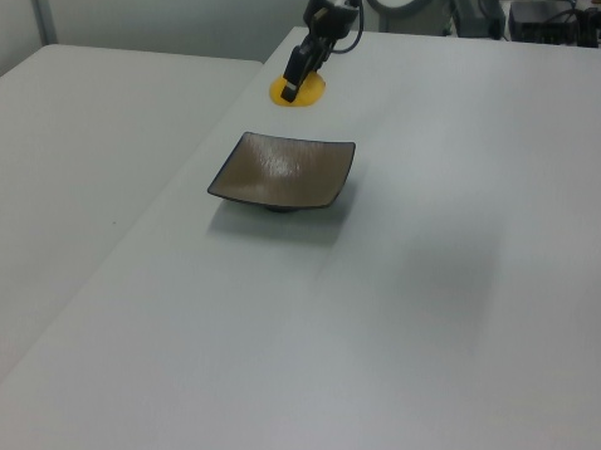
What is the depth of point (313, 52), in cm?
115.5
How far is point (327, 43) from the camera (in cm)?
118.7
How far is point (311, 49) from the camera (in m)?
1.155
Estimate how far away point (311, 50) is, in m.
1.152
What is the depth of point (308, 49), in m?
1.141
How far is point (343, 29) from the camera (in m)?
1.134
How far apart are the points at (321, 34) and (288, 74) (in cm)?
7.8
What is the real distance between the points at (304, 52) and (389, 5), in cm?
19.0
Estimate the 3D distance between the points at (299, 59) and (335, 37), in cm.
6.2
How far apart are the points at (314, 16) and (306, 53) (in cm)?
5.4
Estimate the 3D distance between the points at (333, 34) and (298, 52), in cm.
5.9
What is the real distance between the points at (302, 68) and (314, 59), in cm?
3.9
